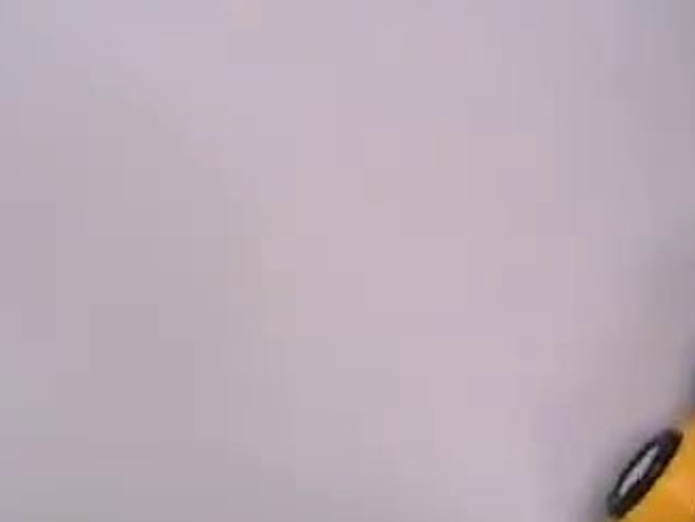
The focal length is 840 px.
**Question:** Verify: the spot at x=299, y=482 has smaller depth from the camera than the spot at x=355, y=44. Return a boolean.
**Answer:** True

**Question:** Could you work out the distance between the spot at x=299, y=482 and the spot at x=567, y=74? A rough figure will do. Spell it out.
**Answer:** Six inches

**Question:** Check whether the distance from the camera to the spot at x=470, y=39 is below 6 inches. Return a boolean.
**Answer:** False

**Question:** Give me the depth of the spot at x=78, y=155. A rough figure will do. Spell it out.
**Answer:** Ten inches

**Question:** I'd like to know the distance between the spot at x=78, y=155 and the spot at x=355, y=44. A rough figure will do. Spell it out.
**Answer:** Four inches

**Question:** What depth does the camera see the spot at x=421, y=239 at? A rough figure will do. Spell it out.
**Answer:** Ten inches

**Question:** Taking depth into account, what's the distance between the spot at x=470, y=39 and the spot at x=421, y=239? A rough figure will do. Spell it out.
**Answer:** Three inches

